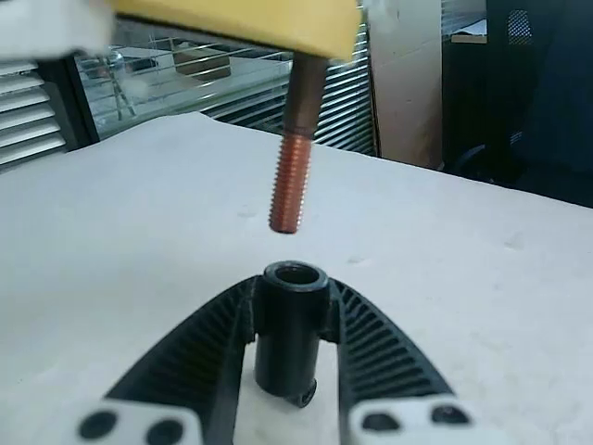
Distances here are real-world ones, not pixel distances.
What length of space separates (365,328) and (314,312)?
0.025m

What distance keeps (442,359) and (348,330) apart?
0.174m

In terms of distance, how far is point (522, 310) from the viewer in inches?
11.33

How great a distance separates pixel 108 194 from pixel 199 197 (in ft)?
0.370

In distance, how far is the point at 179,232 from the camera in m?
0.407

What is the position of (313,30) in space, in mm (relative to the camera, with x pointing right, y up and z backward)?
(2, 42, -92)

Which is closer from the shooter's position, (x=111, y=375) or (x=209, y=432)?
(x=209, y=432)

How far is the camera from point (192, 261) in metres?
0.364

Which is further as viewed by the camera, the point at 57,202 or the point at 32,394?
the point at 57,202

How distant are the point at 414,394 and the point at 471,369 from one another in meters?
0.188

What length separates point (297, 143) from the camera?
11.6 centimetres

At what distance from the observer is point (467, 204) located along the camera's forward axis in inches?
16.35

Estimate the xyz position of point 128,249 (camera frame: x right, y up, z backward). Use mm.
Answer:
(-162, -25, -385)

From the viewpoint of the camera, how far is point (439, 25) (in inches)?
61.21

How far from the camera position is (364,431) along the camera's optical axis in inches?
2.93

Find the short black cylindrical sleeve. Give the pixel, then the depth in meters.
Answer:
(289, 356), 0.134 meters

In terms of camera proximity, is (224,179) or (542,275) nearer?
(542,275)

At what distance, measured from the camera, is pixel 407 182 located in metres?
0.469
